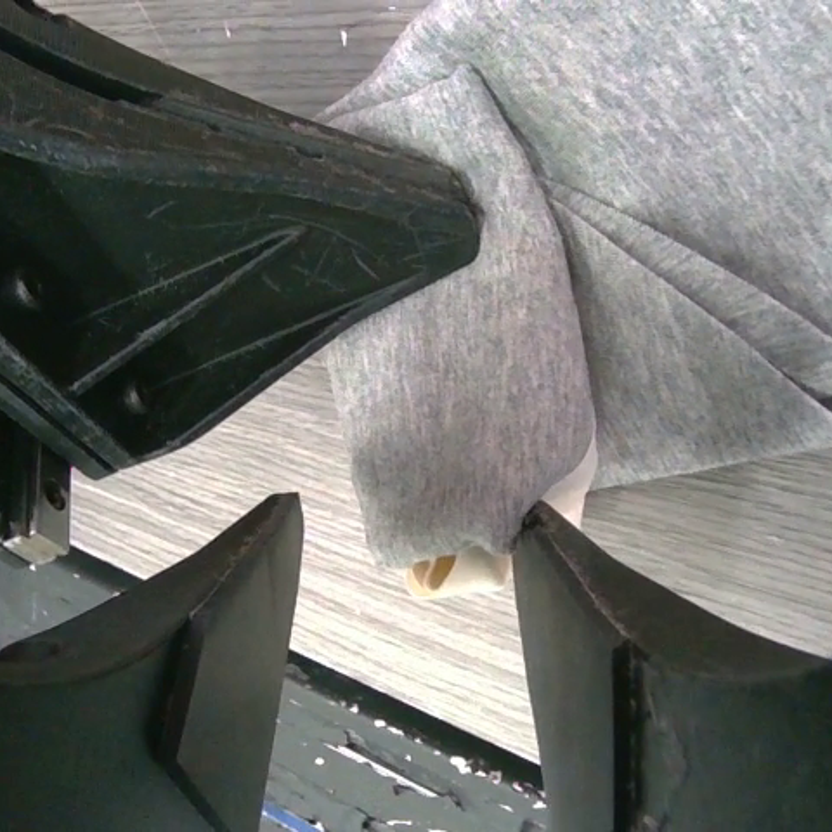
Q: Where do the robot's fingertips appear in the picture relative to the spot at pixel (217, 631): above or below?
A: Above
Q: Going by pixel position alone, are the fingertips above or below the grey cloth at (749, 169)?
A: Below
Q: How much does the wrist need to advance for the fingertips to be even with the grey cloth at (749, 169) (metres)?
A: Roughly 0.03 metres
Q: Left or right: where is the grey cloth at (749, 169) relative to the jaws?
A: Right
